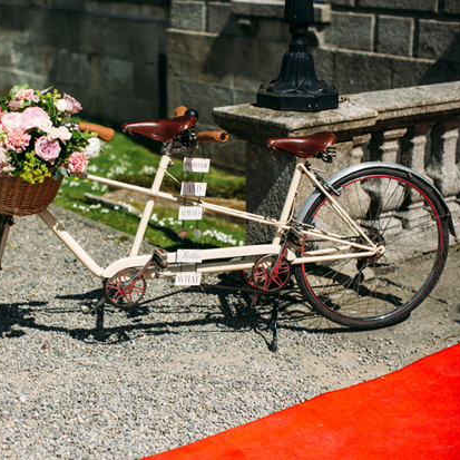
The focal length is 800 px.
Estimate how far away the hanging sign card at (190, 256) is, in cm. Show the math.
Opposite edges: (176, 256), (201, 256)
Physical size ≈ 14.3 cm
Size in the image = 201 − 176 = 25 px
Distance = focal length × physical size / size in the image = 800 × 14.3 / 25 = 457.6 cm
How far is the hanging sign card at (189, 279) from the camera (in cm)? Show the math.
Opposite edges: (174, 279), (201, 279)
Physical size ≈ 15.1 cm
Size in the image = 201 − 174 = 27 px
Distance = focal length × physical size / size in the image = 800 × 15.1 / 27 = 447.4 cm
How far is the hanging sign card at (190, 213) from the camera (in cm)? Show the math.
Opposite edges: (178, 212), (202, 212)
Physical size ≈ 13.6 cm
Size in the image = 202 − 178 = 24 px
Distance = focal length × physical size / size in the image = 800 × 13.6 / 24 = 453.3 cm
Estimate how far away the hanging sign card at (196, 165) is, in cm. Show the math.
Opposite edges: (182, 164), (209, 165)
Physical size ≈ 15.0 cm
Size in the image = √((209 − 182)² + (165 − 164)²) = 27 px
Distance = focal length × physical size / size in the image = 800 × 15.0 / 27 = 444.4 cm
